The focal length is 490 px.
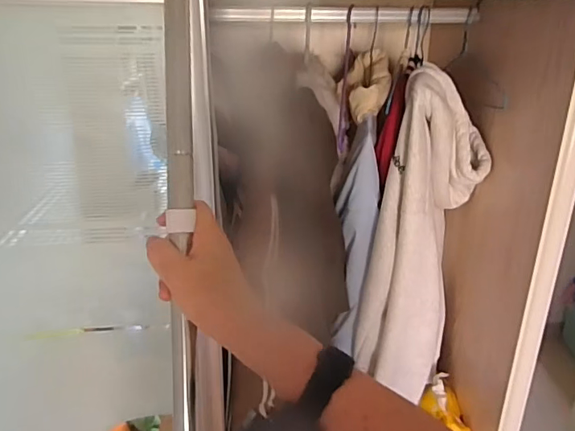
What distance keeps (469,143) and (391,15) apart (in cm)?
31.4

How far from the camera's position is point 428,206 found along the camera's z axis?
912 mm

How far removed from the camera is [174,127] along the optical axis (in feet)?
1.350

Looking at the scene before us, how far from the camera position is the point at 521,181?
906mm

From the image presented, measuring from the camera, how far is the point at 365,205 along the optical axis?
0.974 metres

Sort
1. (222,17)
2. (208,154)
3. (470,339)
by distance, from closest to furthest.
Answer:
(208,154) → (222,17) → (470,339)

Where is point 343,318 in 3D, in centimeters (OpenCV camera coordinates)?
(12.5, 22.8, 107.9)

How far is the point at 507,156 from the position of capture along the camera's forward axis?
0.953 metres

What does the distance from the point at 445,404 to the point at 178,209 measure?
978 millimetres

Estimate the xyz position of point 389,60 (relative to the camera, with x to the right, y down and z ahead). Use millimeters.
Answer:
(229, -347, 1096)

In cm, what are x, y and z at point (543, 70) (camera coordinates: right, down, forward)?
(43.3, -24.6, 82.5)

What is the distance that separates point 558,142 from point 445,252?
522 millimetres

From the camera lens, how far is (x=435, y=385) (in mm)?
1174

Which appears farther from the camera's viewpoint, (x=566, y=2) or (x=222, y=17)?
(x=222, y=17)

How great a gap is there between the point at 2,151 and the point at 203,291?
3.567 feet

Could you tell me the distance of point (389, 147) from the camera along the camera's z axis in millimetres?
956

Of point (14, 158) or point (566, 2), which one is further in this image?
point (14, 158)

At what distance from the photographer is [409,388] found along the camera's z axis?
1018mm

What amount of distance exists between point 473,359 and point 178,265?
3.184ft

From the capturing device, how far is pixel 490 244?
103.9 cm

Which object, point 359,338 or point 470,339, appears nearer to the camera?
point 359,338

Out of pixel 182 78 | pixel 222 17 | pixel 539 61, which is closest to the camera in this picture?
pixel 182 78

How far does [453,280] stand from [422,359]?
0.286 metres
